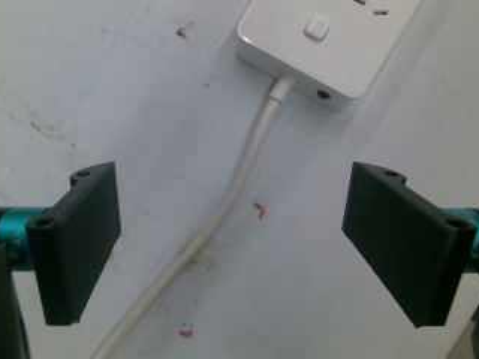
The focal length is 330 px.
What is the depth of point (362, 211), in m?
0.104
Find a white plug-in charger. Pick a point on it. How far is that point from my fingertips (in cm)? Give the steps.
Where the fingertips would meet: pixel (231, 201), depth: about 11.4 cm
White plug-in charger: pixel (321, 41), depth: about 19.3 cm
Ahead = object depth - fingertip depth = 19.3 - 11.4 = 7.9 cm
Right of the fingertips: about 6.0 cm
Down from the fingertips: about -9.0 cm
Straight-line distance = sqrt(ahead^2 + right^2 + down^2) = sqrt(7.9^2 + 6.0^2 + (-9.0)^2) = 13.4 cm
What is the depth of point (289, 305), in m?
0.212
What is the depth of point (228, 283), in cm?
21.7
